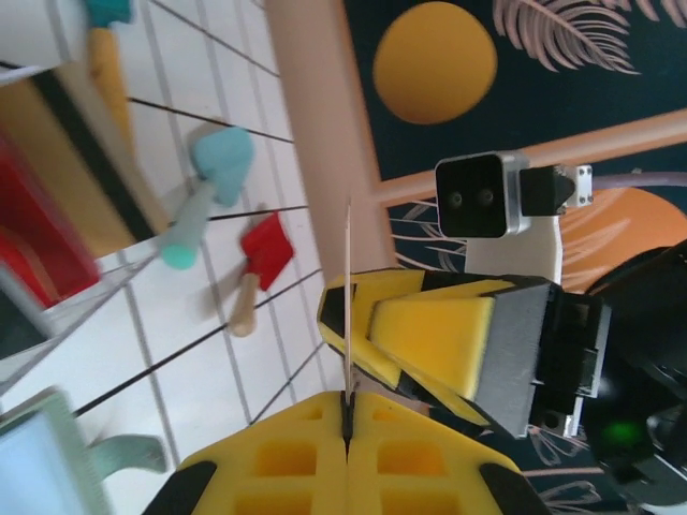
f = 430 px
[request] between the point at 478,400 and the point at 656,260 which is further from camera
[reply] The point at 656,260 sits farther back.
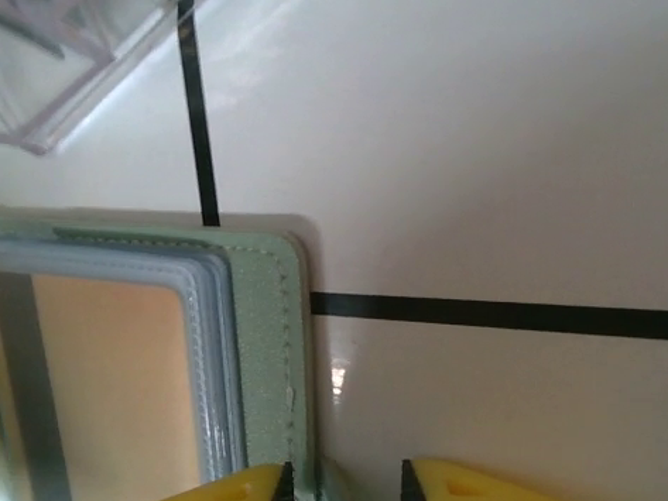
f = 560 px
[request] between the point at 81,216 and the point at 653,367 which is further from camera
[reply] The point at 81,216 sits farther back.
